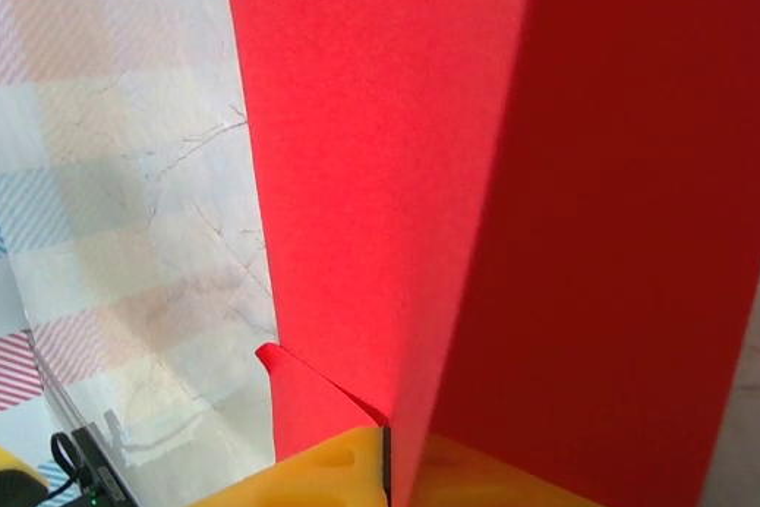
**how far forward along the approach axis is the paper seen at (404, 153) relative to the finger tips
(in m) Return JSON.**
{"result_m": 0.017}

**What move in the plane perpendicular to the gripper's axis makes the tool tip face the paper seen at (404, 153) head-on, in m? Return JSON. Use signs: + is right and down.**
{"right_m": 0.002, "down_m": -0.046}

